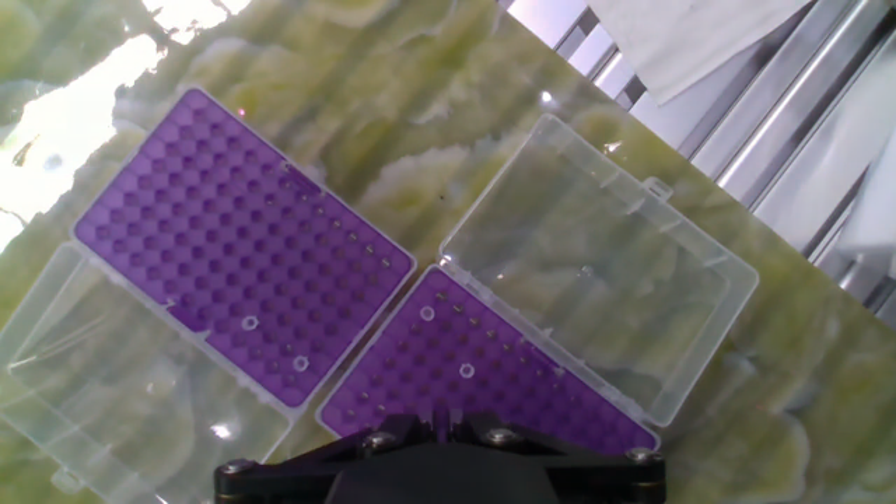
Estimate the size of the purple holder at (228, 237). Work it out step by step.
Actual size ≈ 12.0 cm
Edges: (132, 161), (356, 338)
Size in the image = √((356 - 132)² + (338 - 161)²) = 285 px
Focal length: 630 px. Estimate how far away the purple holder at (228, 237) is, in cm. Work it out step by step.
Distance from the camera = focal length · actual size / size in the image = 630 · 12.0 / 285 = 26.5 cm
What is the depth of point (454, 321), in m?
0.266
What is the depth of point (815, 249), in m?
0.321
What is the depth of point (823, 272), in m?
0.319
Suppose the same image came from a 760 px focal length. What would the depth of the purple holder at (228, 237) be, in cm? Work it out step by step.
Distance from the camera = focal length · actual size / size in the image = 760 · 12.0 / 285 = 32.0 cm
